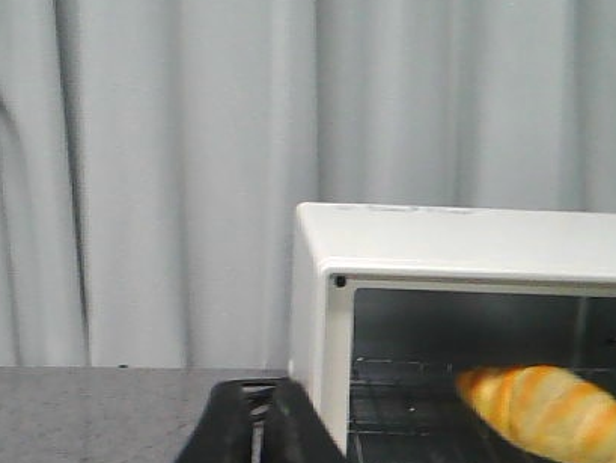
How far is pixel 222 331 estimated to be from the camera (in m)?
0.809

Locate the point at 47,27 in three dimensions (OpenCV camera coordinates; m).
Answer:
(-0.248, -0.193, 0.694)

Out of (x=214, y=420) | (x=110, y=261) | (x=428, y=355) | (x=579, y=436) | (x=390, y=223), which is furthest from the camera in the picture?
(x=110, y=261)

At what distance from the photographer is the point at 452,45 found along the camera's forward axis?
77.5cm

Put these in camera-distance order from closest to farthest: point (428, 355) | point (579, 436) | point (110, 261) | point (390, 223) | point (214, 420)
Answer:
point (214, 420)
point (579, 436)
point (390, 223)
point (428, 355)
point (110, 261)

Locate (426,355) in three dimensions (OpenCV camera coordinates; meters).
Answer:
(0.110, 0.115, 0.703)

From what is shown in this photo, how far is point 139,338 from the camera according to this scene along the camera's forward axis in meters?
0.786

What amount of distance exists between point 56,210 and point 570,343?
0.509m

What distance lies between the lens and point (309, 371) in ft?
1.728

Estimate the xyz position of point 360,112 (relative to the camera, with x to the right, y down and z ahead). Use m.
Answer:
(0.054, -0.123, 0.772)

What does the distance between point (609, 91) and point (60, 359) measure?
0.649 meters

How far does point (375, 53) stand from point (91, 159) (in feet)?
0.996

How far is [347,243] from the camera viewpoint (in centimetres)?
54.3

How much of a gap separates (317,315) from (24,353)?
1.386ft

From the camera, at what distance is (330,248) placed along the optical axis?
0.526 meters

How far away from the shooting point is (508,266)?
50.7 cm

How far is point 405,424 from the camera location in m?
0.650

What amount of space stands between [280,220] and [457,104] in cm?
22.3

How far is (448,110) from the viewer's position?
79.4 centimetres

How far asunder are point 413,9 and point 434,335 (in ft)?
1.032

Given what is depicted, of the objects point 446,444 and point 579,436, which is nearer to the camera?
point 579,436

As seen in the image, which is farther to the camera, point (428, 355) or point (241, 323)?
point (241, 323)

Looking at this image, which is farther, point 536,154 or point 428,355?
point 536,154
